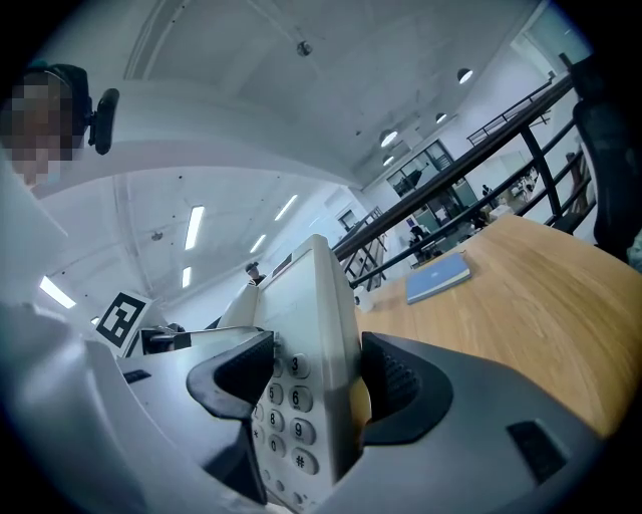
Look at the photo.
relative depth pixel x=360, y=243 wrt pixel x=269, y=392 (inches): 28.3
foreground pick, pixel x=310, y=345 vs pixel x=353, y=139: pixel x=310, y=345
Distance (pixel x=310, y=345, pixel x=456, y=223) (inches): 33.8
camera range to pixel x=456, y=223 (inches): 22.5
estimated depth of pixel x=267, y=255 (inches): 233.8
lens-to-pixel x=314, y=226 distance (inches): 212.6
